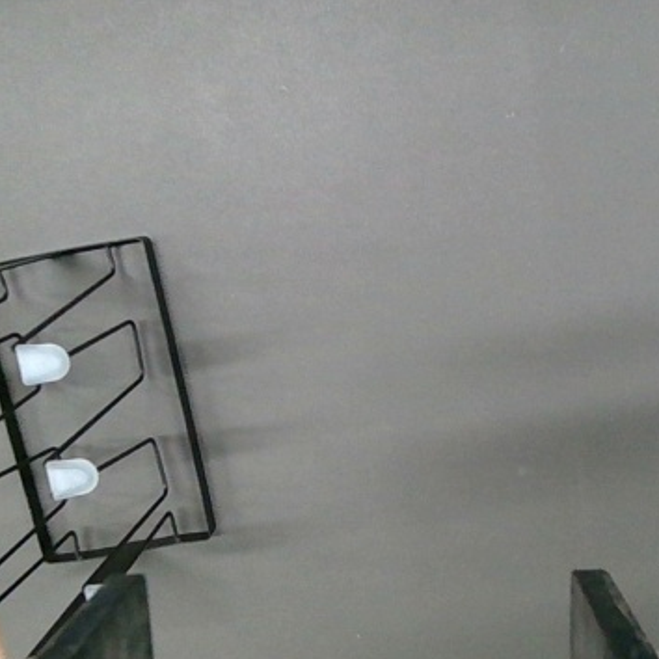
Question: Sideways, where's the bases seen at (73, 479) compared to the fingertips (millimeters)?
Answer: Left: 165mm

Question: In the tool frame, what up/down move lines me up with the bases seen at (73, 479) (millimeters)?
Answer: Down: 26mm

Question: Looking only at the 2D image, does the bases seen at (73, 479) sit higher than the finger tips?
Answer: Yes

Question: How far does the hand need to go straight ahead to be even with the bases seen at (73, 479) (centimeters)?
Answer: Approx. 21.0cm

